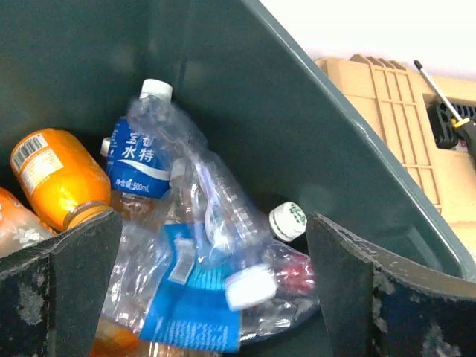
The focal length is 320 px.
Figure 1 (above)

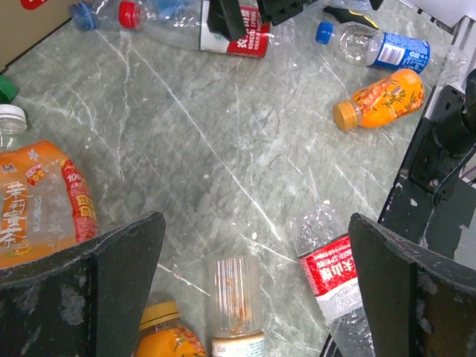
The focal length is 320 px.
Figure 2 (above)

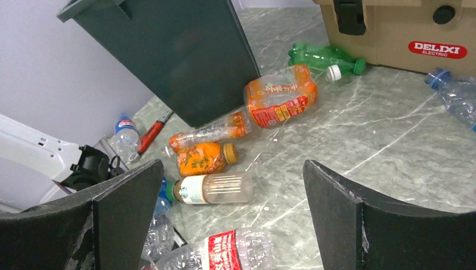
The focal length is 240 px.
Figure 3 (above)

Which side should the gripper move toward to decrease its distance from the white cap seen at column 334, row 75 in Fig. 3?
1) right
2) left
1) right
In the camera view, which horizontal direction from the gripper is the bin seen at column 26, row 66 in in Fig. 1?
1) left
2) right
1) left
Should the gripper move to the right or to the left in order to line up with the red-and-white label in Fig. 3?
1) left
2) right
2) right
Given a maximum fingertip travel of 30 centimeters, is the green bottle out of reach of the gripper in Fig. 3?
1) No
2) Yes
2) Yes
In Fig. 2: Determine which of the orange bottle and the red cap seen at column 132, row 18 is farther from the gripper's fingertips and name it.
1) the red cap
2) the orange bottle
1) the red cap
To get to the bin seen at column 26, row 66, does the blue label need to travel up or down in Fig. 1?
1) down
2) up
2) up
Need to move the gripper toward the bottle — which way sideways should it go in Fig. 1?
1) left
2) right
1) left
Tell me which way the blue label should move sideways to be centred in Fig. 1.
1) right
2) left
1) right
